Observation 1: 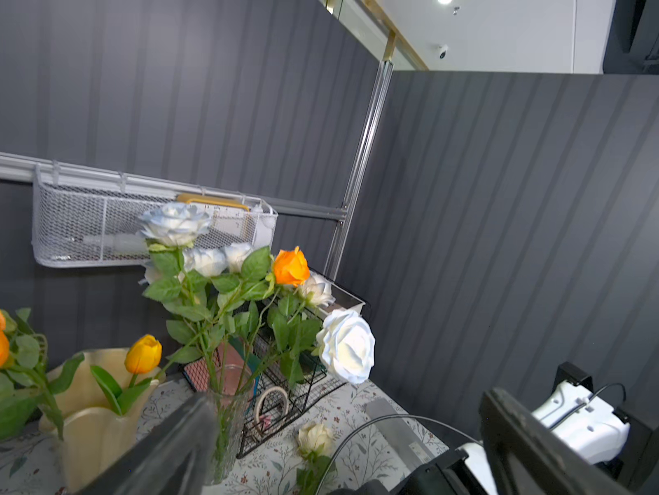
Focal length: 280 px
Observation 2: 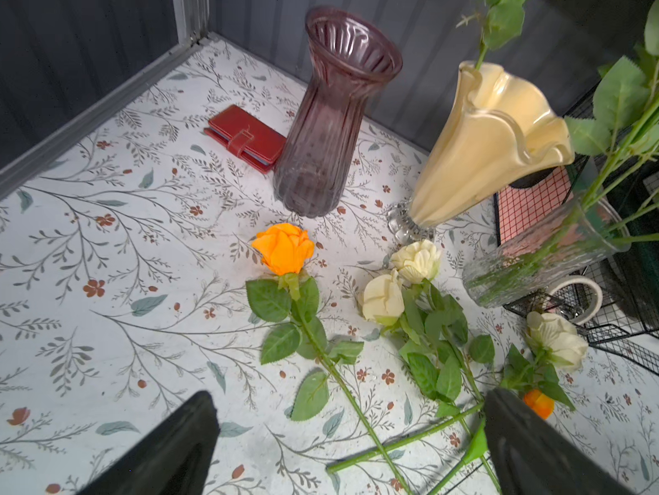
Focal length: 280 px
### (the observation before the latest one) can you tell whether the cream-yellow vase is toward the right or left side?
left

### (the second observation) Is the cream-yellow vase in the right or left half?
right

